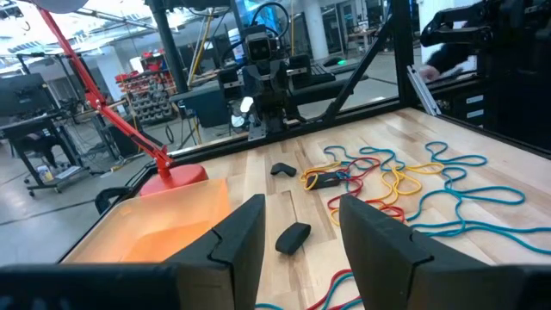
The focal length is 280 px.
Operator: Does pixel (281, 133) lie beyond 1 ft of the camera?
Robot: yes
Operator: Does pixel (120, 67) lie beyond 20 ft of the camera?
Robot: no
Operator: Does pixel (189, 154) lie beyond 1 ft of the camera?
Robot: yes
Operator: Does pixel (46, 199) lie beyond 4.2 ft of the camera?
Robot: yes
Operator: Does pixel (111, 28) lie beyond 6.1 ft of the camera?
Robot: yes
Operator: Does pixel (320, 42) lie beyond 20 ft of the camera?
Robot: no
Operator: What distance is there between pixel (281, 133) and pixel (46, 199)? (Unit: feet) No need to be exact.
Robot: roughly 10 ft
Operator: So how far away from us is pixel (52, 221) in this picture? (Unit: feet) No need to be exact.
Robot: roughly 7 ft
